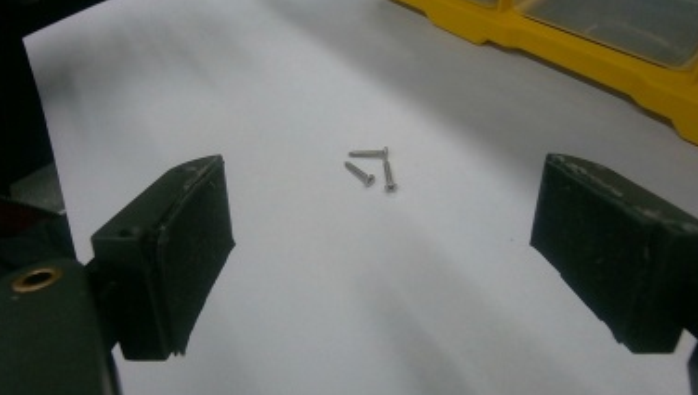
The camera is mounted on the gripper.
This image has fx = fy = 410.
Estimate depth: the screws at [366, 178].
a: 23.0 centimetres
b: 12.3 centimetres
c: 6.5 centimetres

a

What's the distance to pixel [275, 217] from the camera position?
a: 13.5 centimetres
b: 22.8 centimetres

b

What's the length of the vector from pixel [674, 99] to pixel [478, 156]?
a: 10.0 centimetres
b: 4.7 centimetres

a

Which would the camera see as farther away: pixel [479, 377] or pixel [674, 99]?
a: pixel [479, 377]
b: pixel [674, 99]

b

